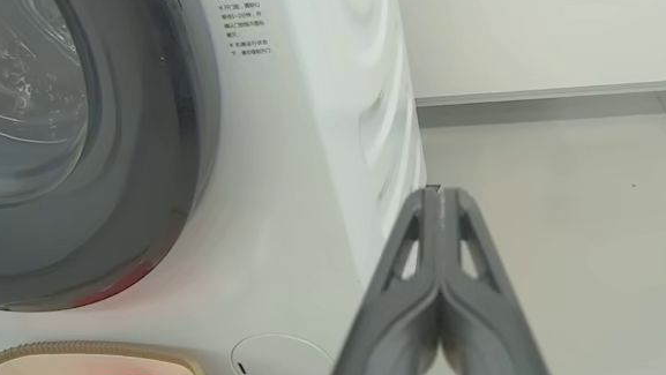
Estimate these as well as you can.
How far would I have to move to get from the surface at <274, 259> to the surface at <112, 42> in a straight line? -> About 19.6 centimeters.
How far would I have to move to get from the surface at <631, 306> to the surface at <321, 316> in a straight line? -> About 34.3 centimeters.
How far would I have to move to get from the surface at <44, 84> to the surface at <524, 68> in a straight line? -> About 67.6 centimeters.
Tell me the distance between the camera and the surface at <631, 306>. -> About 57.2 centimeters.
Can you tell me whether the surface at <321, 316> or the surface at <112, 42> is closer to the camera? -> The surface at <112, 42>.
